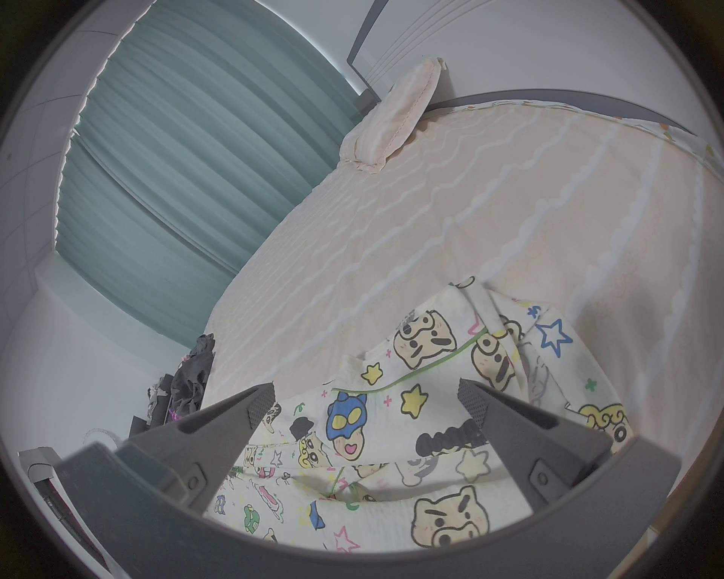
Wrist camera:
The estimated depth of point (474, 391) from the camera is 74 mm.
The range from the camera to point (195, 202) is 1167 mm.
From the viewpoint of this photo, point (183, 297) is 1562 mm away.
